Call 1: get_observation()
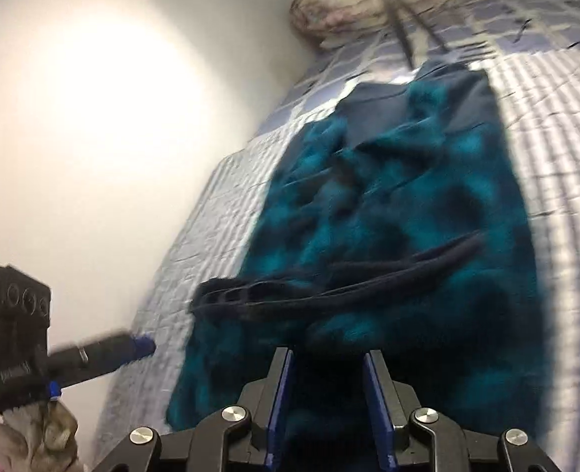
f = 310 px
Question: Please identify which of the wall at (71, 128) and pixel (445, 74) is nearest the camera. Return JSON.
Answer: {"value": "pixel (445, 74)"}

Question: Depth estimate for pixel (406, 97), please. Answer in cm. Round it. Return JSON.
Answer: {"value_cm": 35}

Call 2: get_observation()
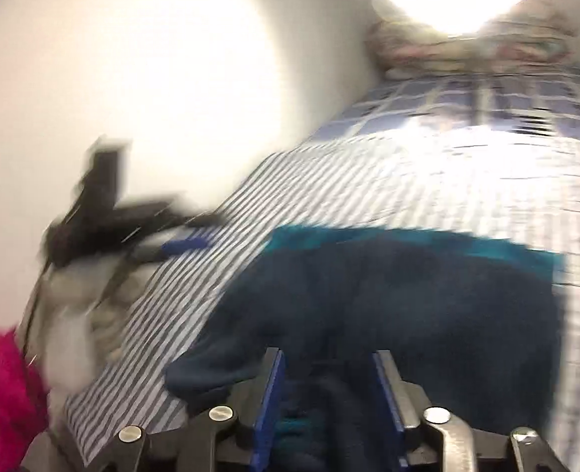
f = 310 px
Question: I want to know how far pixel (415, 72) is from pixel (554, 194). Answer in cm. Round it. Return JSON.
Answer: {"value_cm": 94}

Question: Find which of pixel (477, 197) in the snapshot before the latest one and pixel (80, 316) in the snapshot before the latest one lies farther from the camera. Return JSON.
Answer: {"value": "pixel (80, 316) in the snapshot before the latest one"}

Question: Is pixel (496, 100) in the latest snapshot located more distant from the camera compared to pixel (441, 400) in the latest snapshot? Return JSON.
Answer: {"value": true}

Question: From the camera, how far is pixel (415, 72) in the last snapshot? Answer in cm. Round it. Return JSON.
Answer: {"value_cm": 101}

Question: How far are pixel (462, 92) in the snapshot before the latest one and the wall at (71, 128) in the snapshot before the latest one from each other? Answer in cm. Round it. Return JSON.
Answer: {"value_cm": 66}

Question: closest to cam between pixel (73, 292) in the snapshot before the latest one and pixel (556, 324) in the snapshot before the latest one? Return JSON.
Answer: {"value": "pixel (556, 324) in the snapshot before the latest one"}

